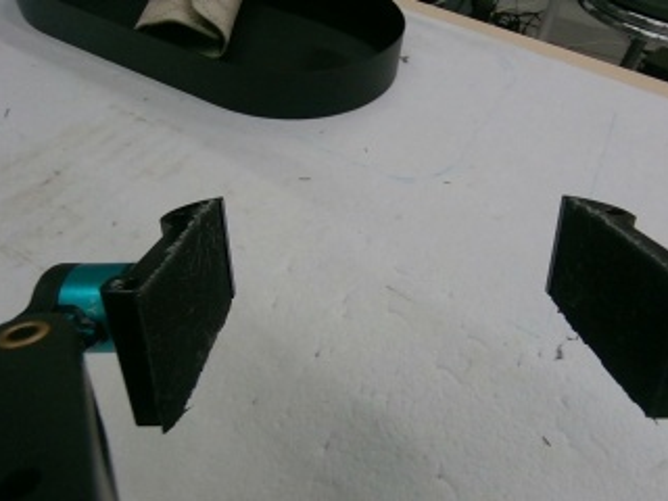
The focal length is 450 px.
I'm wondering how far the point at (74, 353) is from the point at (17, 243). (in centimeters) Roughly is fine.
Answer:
17
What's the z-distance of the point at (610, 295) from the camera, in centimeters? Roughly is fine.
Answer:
9
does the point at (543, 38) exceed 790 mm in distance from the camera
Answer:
Yes
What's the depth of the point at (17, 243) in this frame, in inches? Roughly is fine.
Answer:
8
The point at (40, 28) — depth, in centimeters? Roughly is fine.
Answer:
31
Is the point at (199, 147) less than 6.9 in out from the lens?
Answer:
No
